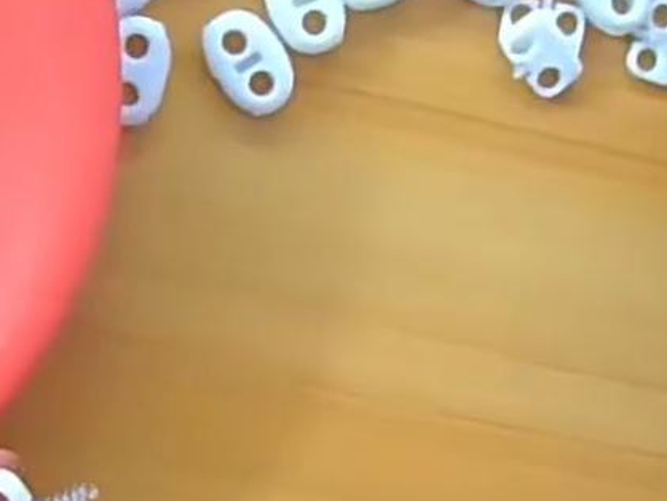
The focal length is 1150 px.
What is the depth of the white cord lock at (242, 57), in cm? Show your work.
Opposite edges: (216, 15), (281, 109)
Physical span: about 2.4 cm
Span in pixels = sqrt((281 - 216)^2 + (109 - 15)^2) = 114 px
Depth = focal length * physical span / span in pixels = 1150 * 2.4 / 114 = 24.2 cm
